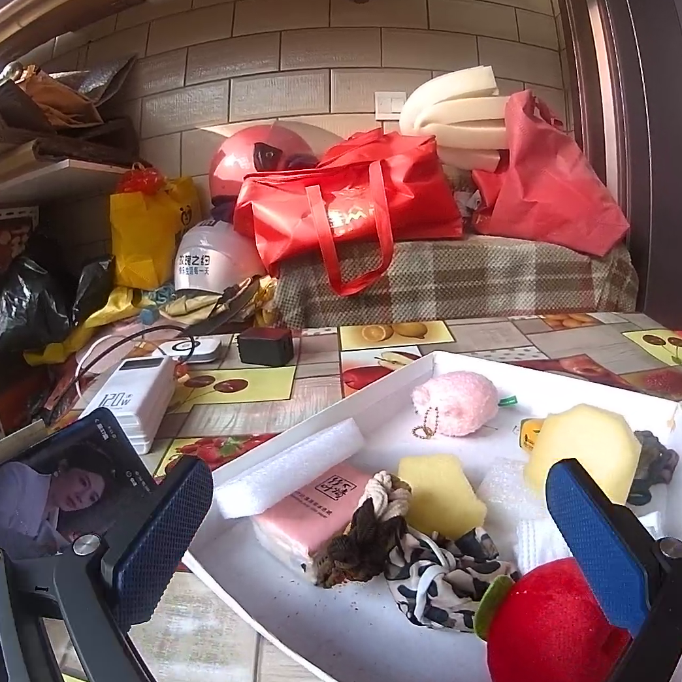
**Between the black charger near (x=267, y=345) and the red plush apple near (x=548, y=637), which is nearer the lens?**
That would be the red plush apple.

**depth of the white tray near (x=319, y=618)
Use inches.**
It's about 6.3 in away.

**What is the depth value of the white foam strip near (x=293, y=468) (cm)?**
About 20.0 cm.

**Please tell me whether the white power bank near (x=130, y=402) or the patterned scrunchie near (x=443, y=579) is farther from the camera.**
The white power bank sits farther back.

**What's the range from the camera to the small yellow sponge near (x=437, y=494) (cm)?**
About 20.9 cm.

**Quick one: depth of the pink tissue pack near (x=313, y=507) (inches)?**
About 7.9 in from the camera.

